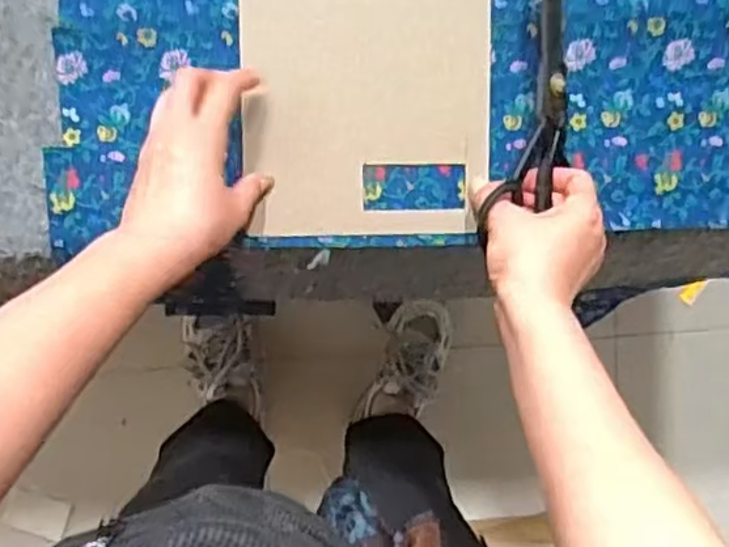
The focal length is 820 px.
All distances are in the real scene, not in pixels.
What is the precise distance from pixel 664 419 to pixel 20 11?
1.230 meters

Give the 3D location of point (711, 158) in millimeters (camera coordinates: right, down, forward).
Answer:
(261, -86, 621)

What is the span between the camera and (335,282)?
1288 millimetres

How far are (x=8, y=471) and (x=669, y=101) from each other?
509mm

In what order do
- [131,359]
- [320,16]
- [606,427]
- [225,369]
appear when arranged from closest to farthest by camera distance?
[606,427], [320,16], [225,369], [131,359]

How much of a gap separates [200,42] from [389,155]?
0.517 feet

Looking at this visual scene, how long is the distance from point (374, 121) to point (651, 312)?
37.91 inches

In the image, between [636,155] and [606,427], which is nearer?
[606,427]

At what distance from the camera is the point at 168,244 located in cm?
47.6

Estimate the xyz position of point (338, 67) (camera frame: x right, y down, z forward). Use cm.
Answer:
(-1.9, -14.8, 59.1)

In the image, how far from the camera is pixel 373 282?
129.8cm

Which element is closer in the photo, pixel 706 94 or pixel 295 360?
pixel 706 94

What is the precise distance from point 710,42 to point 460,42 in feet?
0.614

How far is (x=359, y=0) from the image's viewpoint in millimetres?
584

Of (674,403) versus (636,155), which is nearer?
(636,155)

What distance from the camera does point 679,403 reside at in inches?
56.64

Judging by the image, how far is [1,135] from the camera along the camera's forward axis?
587 millimetres

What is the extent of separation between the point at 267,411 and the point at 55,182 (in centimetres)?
80.3

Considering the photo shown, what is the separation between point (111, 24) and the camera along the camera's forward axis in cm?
58.2

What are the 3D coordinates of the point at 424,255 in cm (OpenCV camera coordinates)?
(9.5, -2.8, 130.0)

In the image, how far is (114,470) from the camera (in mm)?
1363

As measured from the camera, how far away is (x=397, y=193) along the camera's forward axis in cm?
61.0

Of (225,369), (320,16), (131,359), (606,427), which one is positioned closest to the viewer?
(606,427)
